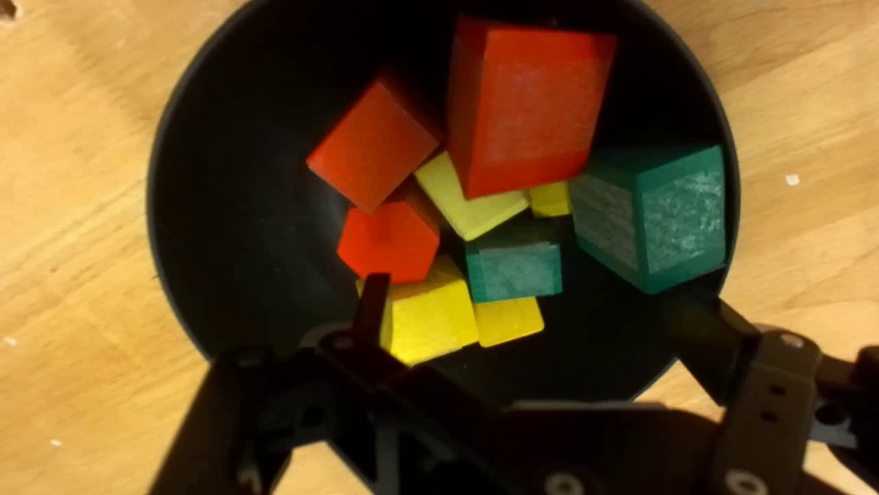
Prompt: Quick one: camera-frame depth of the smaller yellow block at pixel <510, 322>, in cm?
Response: 20.4 cm, roughly.

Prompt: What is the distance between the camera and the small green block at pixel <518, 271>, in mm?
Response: The camera is 188 mm from the small green block at pixel <518, 271>.

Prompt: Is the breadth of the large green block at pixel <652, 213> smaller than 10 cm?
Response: Yes.

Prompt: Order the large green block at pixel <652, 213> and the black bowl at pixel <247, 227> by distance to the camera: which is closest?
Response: The large green block is in front.

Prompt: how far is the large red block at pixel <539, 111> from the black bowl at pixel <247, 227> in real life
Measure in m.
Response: Around 0.110 m.

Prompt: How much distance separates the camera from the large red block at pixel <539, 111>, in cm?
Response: 13.7 cm from the camera.

